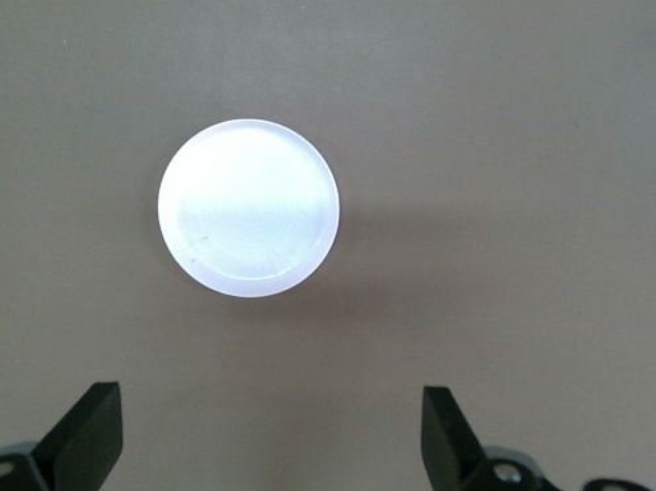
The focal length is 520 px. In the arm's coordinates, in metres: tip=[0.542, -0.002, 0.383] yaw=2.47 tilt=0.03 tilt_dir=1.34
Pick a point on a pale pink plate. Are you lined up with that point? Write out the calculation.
Pale pink plate: pixel (250, 206)
Going straight down, the gripper lands at: (291, 218)
Gap right in the image ≈ -0.043 m
Gap up in the image ≈ 0.013 m
Image right, in the arm's axes = (cos(yaw), sin(yaw)) = (cos(2.47), sin(2.47)) = (-0.783, 0.622)
Image up, in the arm's axes = (-sin(yaw), cos(yaw)) = (-0.622, -0.783)
Move = gap right × image right + gap up × image up = -0.043 × (-0.783, 0.622) + 0.013 × (-0.622, -0.783) = (0.026, -0.037) m
Goal = tip + move = (0.542, -0.002) + (0.026, -0.037) = (0.568, -0.039) m
Length of the move = √(0.026² + (-0.037)²) = 0.045 m
Lined up (within 0.02 m)? 0.045 ≥ 0.02, so no
